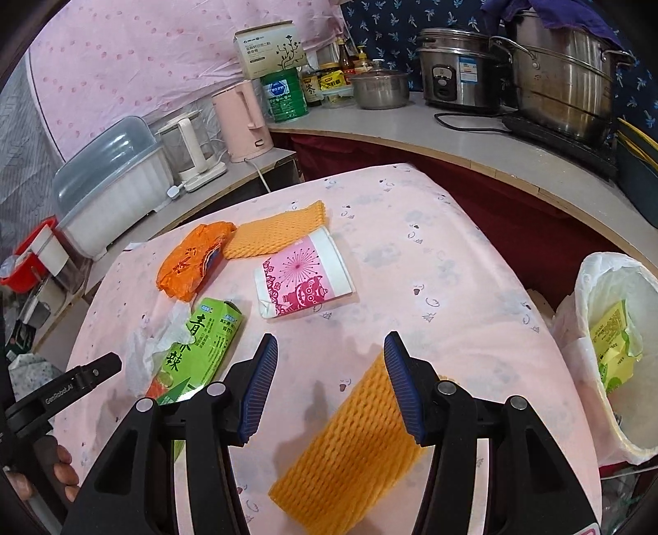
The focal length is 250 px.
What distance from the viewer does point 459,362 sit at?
0.543ft

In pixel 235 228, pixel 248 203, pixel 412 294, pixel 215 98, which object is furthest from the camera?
pixel 215 98

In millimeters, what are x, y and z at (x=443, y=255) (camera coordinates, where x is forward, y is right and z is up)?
(238, 113, 21)

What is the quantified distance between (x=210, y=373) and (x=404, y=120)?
62.0 cm

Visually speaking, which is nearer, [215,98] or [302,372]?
[302,372]

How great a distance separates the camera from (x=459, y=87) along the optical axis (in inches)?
18.34

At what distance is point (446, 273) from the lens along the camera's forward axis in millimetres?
223

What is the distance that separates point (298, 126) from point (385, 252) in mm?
572

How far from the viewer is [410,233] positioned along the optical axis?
270 millimetres

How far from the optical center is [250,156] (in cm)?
68.7

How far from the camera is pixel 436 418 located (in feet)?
0.22

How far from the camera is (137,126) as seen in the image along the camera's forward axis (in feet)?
1.56

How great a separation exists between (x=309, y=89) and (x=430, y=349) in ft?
3.27

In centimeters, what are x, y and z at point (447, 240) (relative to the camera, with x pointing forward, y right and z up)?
(25.1, 12.5, 3.8)

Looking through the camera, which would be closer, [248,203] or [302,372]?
[302,372]

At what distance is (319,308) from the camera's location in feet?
0.76

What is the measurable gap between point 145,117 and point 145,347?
81.5 cm

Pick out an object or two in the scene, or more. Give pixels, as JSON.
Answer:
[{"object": "white-lined bin", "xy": [608, 350]}, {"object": "orange foam net", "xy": [350, 444]}]
